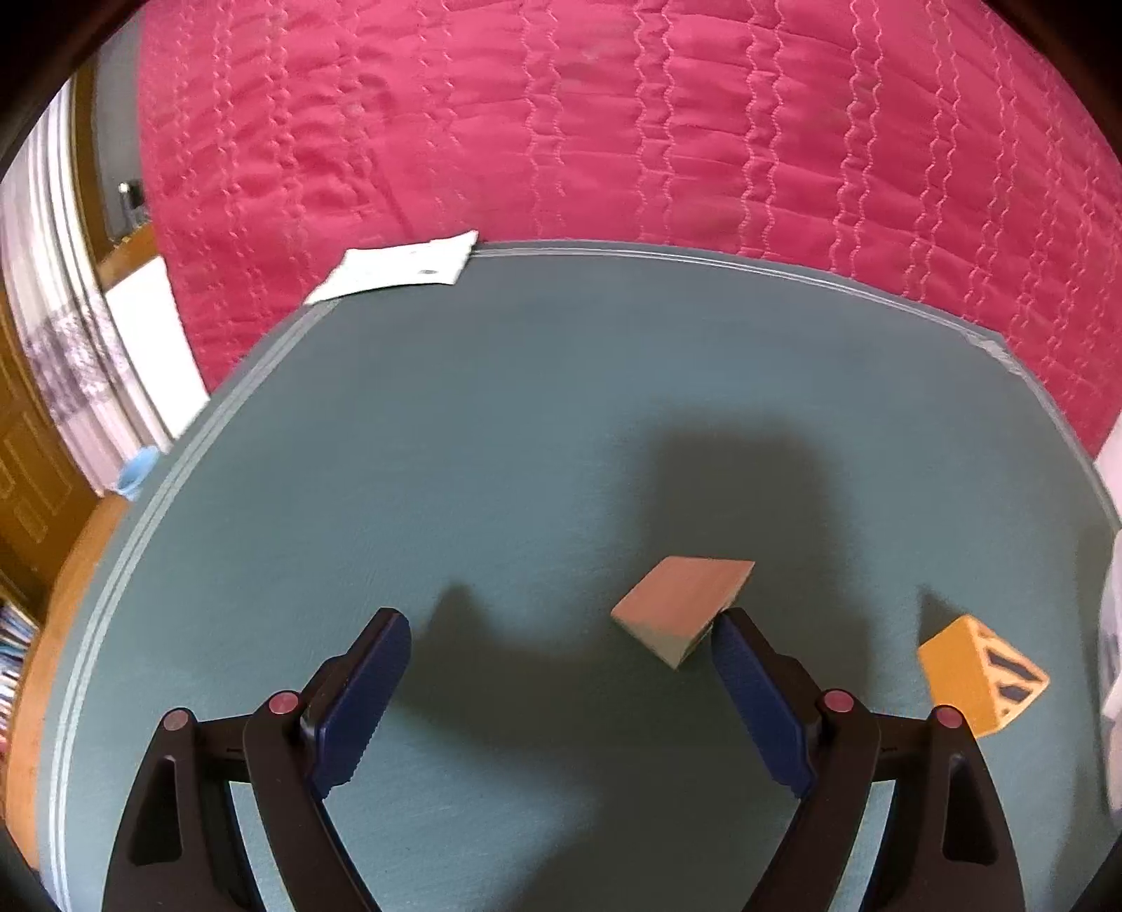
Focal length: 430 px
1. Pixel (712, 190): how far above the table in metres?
Its height is 0.061 m.
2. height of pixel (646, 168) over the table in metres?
It's 0.076 m up.
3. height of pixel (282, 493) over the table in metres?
It's 0.000 m up.
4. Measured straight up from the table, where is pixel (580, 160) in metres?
Its height is 0.083 m.
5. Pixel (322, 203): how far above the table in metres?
Its height is 0.076 m.
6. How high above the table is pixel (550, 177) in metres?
Its height is 0.065 m.
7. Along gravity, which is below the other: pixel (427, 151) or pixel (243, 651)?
Pixel (243, 651) is lower.
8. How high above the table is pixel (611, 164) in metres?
It's 0.079 m up.
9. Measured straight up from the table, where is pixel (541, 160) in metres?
It's 0.084 m up.
